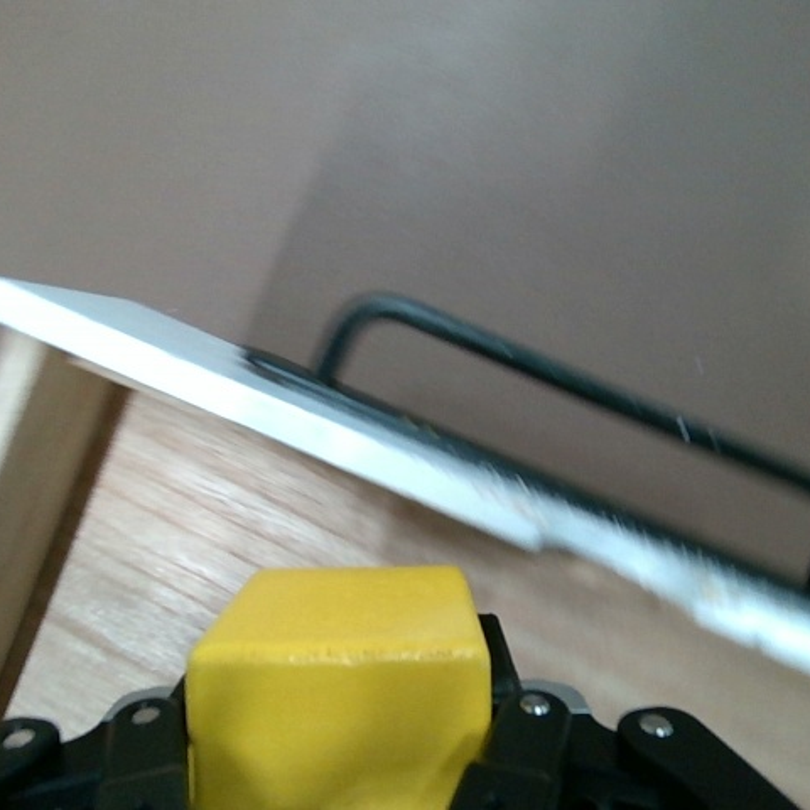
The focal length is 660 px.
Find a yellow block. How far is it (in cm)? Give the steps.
Position in the image: (338, 682)
Endpoints: (186, 688), (490, 688)
Apparent size = 490 − 186 = 304 px
Real size ≈ 5.0 cm
Distance from the camera = focal length × real size ÷ apparent size = 660 × 5.0 ÷ 304 = 10.9 cm
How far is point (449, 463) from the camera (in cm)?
15.2
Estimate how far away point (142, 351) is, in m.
0.142
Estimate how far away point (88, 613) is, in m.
0.219
